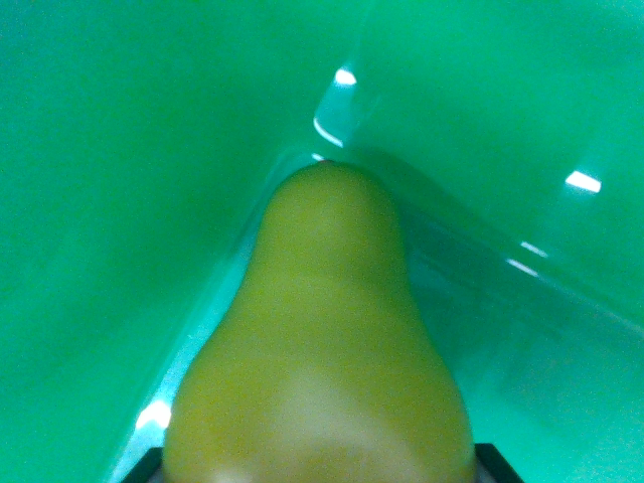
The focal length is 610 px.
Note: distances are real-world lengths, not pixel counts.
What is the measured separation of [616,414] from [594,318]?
0.03 meters

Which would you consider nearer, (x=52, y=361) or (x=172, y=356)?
(x=52, y=361)

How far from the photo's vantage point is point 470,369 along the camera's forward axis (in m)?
0.20

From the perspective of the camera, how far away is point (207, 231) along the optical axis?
6.90 inches

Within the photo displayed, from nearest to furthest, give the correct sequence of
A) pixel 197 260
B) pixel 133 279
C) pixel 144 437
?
pixel 133 279
pixel 197 260
pixel 144 437

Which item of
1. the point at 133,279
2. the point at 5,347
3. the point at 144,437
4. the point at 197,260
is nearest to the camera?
the point at 5,347

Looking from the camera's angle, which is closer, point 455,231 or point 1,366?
point 1,366

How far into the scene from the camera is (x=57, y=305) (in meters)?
0.13

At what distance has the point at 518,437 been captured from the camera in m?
0.20

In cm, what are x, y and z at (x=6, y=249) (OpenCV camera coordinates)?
(-5.4, 0.0, 10.5)

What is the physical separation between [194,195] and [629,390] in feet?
0.48

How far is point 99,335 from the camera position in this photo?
151 mm

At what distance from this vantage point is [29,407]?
5.46 inches

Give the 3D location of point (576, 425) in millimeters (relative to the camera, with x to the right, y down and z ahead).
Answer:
(78, 55, 195)

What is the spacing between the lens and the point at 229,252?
0.20 m

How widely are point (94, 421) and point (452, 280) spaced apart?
0.11 metres

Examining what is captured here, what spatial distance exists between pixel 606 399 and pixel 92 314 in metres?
0.15

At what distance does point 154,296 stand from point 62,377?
1.24 inches

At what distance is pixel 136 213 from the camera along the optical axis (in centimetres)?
13.6

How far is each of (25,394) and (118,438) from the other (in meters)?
0.07

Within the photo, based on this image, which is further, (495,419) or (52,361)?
(495,419)

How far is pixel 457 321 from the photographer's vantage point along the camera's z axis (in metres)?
0.20

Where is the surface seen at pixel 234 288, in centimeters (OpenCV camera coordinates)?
(-2.9, 1.3, 19.7)
